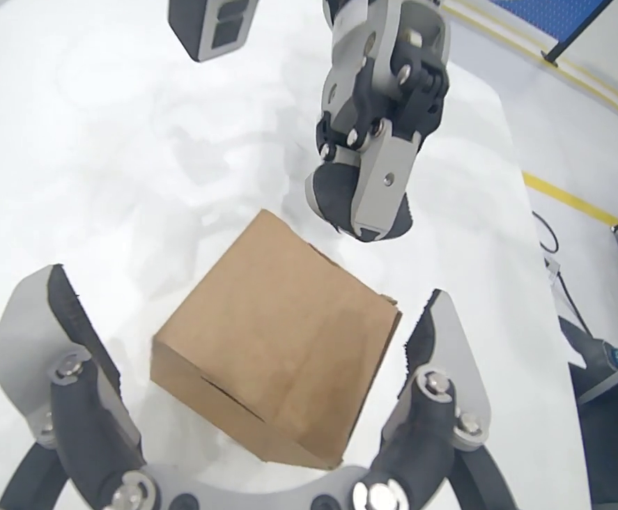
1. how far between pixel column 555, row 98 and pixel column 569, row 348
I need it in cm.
241.0
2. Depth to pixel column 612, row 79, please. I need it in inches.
109.4
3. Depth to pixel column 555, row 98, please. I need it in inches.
96.4
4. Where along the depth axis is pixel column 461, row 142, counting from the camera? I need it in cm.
45.2
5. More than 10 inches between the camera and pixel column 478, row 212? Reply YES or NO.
YES
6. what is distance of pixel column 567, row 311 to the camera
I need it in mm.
1355
